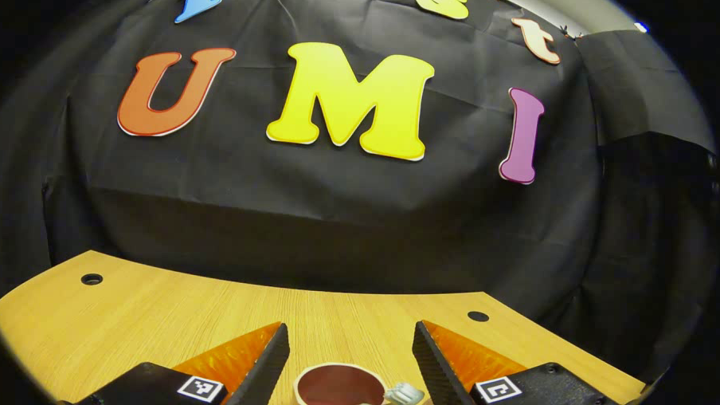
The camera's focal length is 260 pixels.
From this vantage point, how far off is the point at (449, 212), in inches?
It's 22.3 in away.
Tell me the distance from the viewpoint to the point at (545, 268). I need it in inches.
22.7 in from the camera.
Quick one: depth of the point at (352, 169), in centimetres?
51.4 cm.
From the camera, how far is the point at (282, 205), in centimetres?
48.2 cm, roughly.
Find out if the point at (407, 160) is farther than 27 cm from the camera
yes
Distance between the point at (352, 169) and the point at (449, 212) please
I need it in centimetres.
approx 25.0 cm
